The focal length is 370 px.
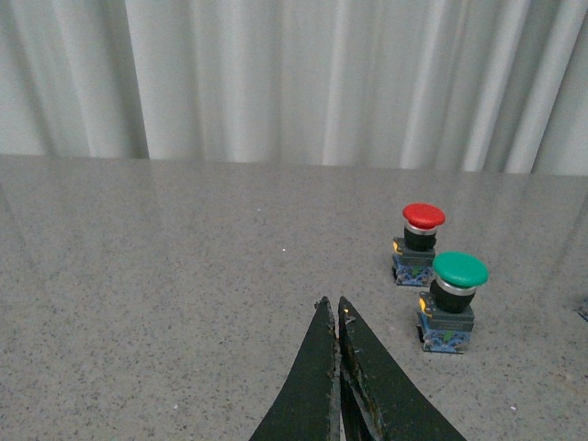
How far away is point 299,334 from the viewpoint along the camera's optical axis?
30.4 centimetres

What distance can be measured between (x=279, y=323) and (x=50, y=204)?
0.40 metres

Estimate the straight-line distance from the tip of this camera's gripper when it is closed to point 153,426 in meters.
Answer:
0.19

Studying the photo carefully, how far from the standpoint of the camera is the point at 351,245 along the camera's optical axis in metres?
0.43

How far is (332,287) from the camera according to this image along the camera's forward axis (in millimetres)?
361

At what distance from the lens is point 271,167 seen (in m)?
0.66

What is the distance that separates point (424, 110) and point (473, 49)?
12.1cm

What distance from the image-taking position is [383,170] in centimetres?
66.4

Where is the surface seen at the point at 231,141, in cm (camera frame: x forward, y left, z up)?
(66.3, 11.3, 15.2)

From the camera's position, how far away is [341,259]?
40.4cm

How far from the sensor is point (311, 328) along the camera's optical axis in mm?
84

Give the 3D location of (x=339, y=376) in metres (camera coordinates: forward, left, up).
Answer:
(0.078, -0.010, -0.032)

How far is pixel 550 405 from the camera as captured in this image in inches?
9.91

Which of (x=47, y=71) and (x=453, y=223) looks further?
(x=47, y=71)

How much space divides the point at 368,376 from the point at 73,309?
1.098ft

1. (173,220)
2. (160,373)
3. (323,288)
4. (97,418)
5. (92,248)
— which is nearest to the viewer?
(97,418)

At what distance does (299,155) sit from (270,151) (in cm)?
5.5

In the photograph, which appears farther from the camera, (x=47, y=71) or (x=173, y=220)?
(x=47, y=71)

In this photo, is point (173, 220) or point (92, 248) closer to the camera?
point (92, 248)

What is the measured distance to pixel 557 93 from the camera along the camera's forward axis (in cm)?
63.2

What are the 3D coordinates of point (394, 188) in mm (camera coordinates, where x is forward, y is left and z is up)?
(585, -161, 59)

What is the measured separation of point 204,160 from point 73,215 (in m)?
0.27

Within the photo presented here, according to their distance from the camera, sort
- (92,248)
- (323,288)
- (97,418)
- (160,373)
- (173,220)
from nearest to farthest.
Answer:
1. (97,418)
2. (160,373)
3. (323,288)
4. (92,248)
5. (173,220)

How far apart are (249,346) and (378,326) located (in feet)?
0.36

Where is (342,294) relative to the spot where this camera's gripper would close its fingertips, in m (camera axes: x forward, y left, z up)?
(0.250, -0.037, -0.044)

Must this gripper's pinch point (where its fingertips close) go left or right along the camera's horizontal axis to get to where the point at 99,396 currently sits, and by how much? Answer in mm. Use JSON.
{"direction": "left", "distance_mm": 142}

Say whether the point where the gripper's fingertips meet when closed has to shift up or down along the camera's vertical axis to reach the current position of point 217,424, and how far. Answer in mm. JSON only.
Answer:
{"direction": "down", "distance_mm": 106}
